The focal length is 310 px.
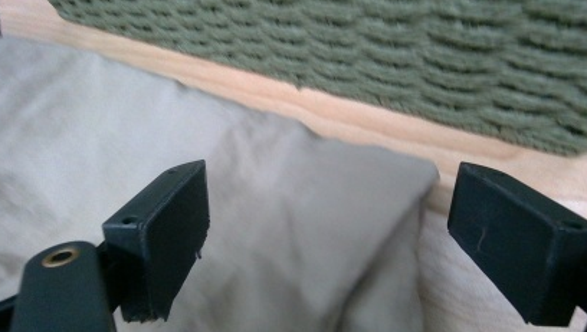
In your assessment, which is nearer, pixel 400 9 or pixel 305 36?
pixel 400 9

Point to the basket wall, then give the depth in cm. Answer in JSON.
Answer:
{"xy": [396, 58], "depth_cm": 13.1}

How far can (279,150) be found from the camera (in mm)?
152

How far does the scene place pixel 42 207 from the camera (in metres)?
0.149

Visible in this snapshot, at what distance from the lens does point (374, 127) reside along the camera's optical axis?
0.510 ft

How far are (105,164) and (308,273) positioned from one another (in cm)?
11.4

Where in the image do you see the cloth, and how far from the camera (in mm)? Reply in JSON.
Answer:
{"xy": [366, 209], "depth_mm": 133}

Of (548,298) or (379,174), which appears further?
(379,174)

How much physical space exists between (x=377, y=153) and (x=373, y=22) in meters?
0.057

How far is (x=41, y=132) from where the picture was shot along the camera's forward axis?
17.1 centimetres

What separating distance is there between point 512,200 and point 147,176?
0.473 ft

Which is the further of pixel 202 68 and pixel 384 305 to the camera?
pixel 202 68

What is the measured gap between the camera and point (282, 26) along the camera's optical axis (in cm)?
15.0

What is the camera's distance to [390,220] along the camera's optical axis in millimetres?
128

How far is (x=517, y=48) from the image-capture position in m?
0.104

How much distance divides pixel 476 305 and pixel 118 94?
197 millimetres

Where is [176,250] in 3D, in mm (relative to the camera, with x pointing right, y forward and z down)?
(-29, 77, 21)

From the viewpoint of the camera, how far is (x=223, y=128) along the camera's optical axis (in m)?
0.153

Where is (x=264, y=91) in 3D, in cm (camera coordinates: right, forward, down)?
(-1.7, 18.2, -4.4)
